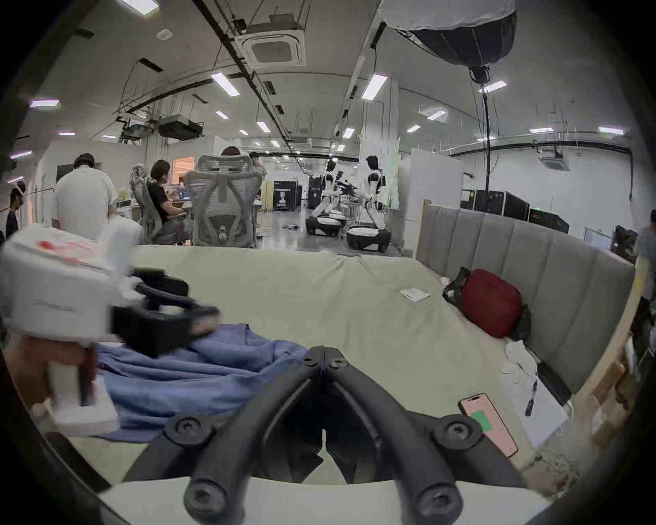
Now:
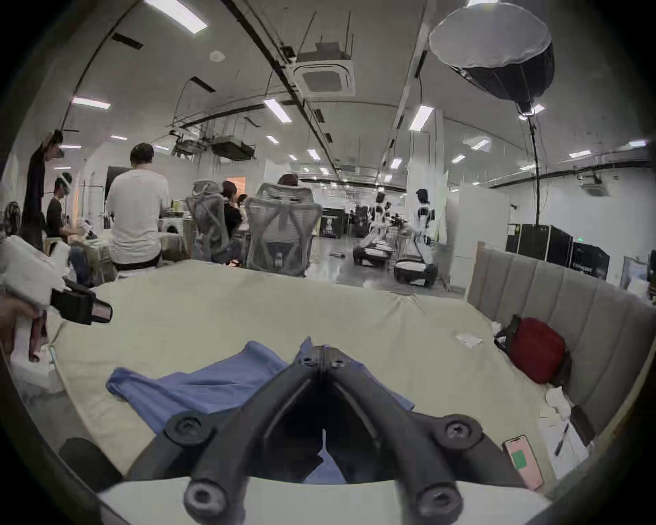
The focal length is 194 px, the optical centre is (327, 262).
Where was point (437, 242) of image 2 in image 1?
[389, 208]
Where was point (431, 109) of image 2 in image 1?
[384, 78]
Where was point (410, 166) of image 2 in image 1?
[363, 135]
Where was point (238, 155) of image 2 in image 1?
[186, 134]
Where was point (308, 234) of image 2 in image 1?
[250, 204]
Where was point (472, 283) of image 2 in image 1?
[419, 241]
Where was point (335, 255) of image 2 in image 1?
[289, 227]
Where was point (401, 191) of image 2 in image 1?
[355, 160]
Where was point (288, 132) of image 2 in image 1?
[237, 106]
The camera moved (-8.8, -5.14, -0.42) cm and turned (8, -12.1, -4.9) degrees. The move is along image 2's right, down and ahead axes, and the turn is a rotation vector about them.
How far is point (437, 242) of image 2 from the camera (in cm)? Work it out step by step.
In image 1: (389, 208)
Lens distortion: too large to triangulate
Depth by eye ≈ 318.6 cm
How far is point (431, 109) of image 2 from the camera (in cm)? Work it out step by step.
In image 1: (384, 78)
Lens distortion: too large to triangulate
Depth by eye ≈ 265.3 cm
